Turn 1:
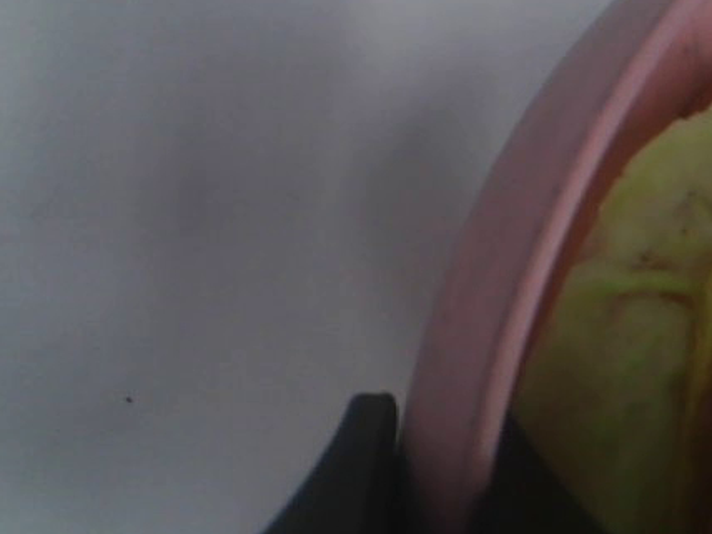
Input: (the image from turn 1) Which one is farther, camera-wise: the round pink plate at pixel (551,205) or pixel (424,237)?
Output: pixel (424,237)
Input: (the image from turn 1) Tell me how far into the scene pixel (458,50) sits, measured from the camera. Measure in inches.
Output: 10
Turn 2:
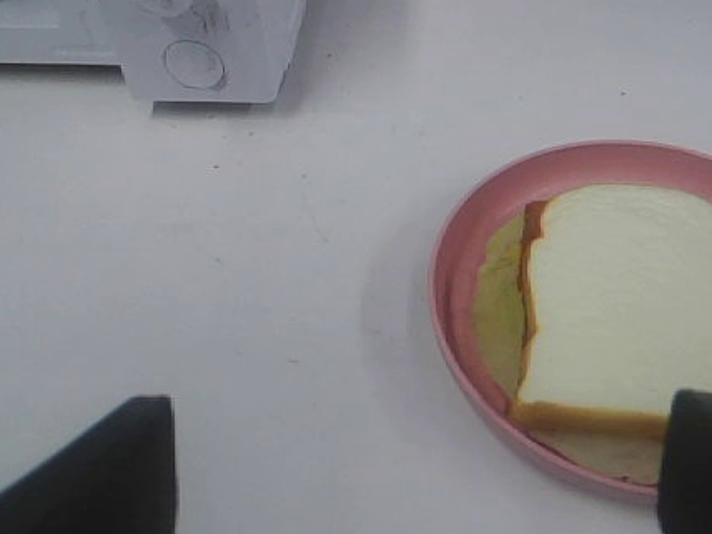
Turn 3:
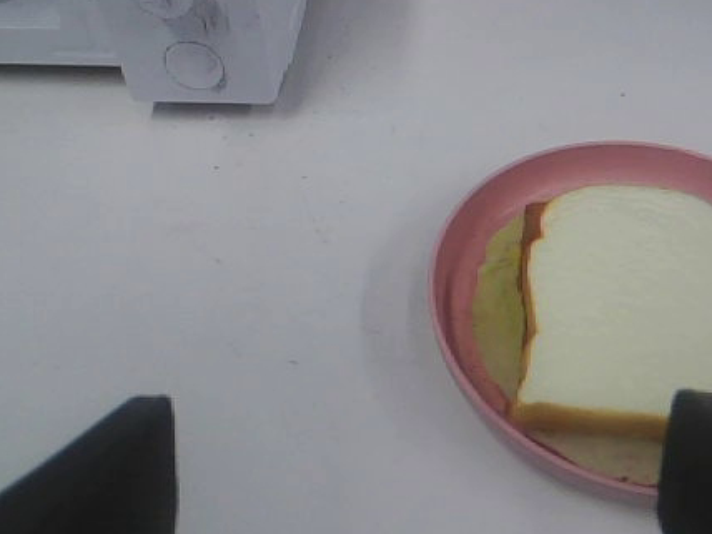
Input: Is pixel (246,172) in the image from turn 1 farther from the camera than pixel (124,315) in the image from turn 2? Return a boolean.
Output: False
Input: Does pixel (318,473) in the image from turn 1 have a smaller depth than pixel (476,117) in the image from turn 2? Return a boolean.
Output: True
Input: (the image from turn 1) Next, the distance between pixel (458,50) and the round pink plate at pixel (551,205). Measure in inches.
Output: 7
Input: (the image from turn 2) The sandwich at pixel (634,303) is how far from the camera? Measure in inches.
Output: 14
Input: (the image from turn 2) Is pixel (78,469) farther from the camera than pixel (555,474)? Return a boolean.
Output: False
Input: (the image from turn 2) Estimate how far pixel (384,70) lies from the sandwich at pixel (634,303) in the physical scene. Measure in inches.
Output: 11
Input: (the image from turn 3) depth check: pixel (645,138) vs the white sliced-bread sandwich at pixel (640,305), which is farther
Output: pixel (645,138)
